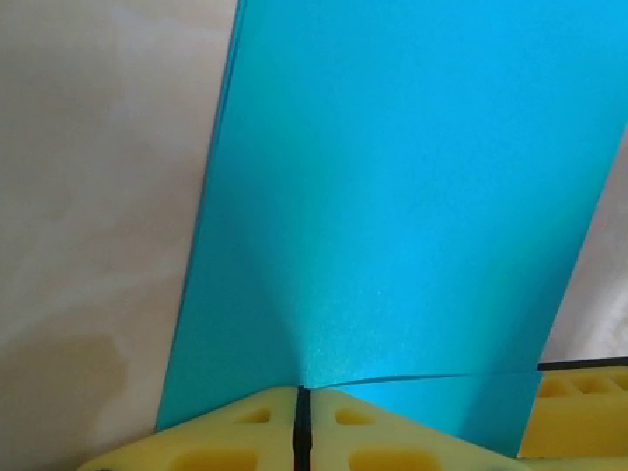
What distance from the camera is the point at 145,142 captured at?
6.0 cm

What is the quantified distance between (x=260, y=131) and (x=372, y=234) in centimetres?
3.0

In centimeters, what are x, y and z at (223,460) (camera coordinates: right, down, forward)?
(-1.2, 2.9, 7.2)

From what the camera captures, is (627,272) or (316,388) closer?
(316,388)

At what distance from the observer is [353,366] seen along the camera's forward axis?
99mm

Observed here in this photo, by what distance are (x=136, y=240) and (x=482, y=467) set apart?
49mm

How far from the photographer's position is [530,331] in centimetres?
13.2

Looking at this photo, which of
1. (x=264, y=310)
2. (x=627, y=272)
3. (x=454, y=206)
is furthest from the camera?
(x=627, y=272)

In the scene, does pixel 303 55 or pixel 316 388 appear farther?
pixel 316 388

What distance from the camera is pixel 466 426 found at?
0.420 ft

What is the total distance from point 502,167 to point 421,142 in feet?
0.08

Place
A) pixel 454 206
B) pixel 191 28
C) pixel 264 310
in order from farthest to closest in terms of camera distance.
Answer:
pixel 454 206 → pixel 264 310 → pixel 191 28

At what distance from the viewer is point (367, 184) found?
0.283 ft

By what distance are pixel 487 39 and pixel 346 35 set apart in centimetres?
3.2

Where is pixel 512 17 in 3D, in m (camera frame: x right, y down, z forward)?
(0.034, -0.038, 0.094)

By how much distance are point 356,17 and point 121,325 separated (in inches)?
1.98

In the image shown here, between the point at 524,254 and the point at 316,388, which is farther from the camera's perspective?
the point at 524,254

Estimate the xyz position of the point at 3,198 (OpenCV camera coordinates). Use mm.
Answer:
(-30, -4, 52)

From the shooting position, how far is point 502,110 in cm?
10.1

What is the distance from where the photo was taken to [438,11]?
8.3 centimetres

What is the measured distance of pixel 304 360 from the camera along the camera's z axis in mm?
91

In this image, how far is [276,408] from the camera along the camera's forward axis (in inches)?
3.22

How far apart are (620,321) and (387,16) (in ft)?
0.70
